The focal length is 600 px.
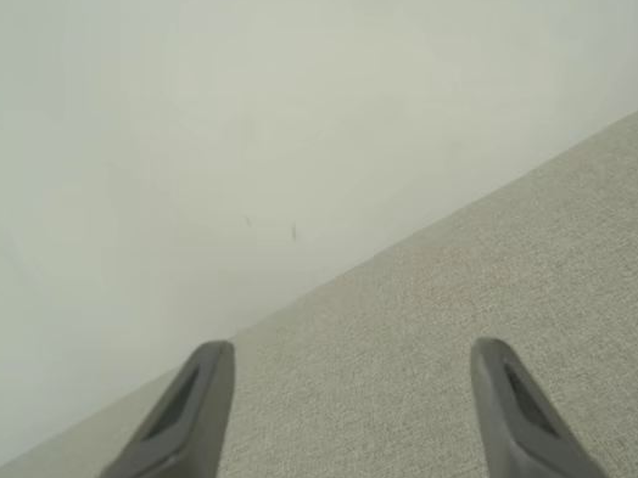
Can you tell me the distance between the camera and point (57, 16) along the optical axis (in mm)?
531

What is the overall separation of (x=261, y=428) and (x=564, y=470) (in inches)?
10.08

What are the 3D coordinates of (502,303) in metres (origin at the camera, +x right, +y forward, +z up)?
(0.090, 0.284, -0.031)

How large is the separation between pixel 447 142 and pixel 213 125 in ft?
0.68

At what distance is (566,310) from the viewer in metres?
0.25

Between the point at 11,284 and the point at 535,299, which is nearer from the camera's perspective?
the point at 535,299

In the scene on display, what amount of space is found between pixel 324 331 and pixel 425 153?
25.4cm

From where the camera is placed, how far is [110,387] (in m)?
0.66

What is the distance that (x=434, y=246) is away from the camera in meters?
0.38

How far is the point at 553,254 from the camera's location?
29.8 centimetres

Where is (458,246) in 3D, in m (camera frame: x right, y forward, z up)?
(0.085, 0.363, -0.004)

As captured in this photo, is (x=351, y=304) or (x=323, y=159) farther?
(x=323, y=159)

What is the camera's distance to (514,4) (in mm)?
508

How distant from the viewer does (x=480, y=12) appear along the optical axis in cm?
51.2

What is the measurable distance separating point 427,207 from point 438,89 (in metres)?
0.10

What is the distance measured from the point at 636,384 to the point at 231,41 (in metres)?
0.43

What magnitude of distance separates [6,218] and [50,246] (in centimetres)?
4.5

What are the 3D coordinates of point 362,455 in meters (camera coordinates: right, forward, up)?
(0.019, 0.249, -0.094)

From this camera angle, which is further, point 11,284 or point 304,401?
point 11,284

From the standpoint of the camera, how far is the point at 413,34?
522 millimetres

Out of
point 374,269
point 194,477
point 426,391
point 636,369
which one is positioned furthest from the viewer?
point 374,269

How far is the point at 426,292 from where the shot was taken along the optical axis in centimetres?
33.4

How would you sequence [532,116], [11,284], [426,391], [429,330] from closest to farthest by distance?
[426,391] < [429,330] < [532,116] < [11,284]
